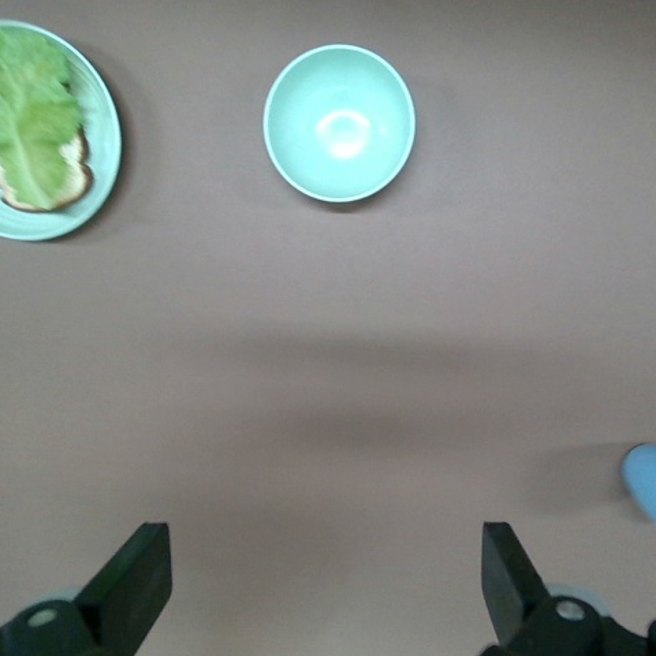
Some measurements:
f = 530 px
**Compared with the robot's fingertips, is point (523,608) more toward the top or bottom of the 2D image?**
bottom

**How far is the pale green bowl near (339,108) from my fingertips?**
around 17.3in

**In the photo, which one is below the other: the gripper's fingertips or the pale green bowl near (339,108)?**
the gripper's fingertips

